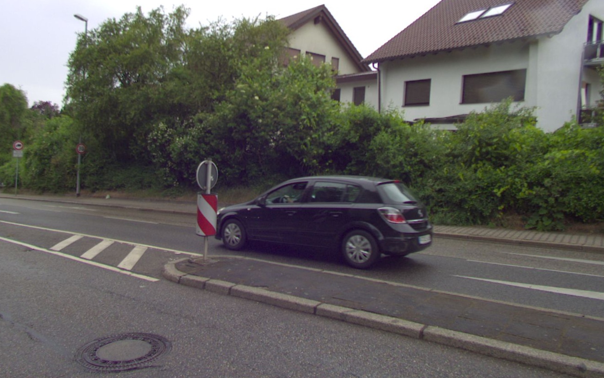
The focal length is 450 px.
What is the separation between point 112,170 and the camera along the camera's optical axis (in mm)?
24331

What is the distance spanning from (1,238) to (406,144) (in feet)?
38.5

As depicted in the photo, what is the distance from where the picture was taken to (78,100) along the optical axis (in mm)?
22269

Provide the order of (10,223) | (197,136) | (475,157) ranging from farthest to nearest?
(197,136) > (475,157) > (10,223)

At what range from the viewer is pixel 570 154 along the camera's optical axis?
12304 millimetres

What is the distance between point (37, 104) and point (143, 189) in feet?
142

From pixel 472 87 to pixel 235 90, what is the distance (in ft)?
40.9

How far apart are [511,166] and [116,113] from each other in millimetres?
16875

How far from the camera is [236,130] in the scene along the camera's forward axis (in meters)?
17.4

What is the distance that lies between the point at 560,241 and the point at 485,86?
43.0 ft

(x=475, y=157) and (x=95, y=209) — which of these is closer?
(x=475, y=157)

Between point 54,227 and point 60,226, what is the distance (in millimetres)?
168

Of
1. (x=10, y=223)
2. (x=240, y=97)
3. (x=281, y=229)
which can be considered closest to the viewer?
(x=281, y=229)

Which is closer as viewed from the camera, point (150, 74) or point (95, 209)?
point (95, 209)

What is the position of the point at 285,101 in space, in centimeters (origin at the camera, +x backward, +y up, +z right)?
(-1666, 314, -64)

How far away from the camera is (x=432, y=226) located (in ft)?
22.0

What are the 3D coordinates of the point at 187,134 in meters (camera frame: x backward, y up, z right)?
(-20.51, 2.45, -5.35)

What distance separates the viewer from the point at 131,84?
22308 mm

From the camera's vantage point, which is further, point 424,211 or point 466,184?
point 466,184

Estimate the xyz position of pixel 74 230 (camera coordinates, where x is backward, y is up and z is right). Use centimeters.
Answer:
(-1102, -105, -579)

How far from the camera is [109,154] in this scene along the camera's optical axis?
2413cm

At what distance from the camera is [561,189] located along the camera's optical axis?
1214 centimetres

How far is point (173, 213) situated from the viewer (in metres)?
17.6
